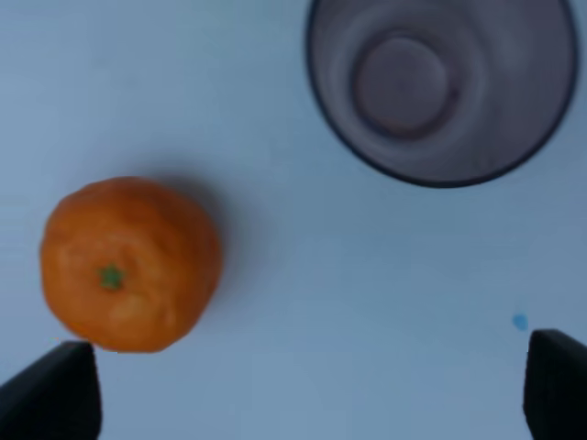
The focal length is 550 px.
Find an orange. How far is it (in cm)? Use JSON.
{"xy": [129, 264], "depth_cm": 20.9}
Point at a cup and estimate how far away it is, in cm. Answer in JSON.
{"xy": [445, 87], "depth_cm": 23.9}
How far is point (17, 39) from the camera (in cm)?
24.6
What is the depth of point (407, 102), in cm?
24.0
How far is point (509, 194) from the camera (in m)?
0.245
